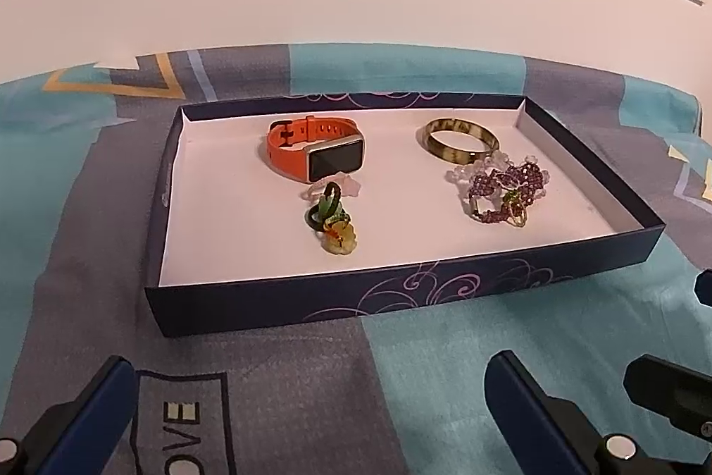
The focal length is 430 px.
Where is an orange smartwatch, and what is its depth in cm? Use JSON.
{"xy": [334, 142], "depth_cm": 26.8}
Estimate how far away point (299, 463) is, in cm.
14.4
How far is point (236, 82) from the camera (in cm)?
37.9
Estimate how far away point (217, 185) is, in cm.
27.3
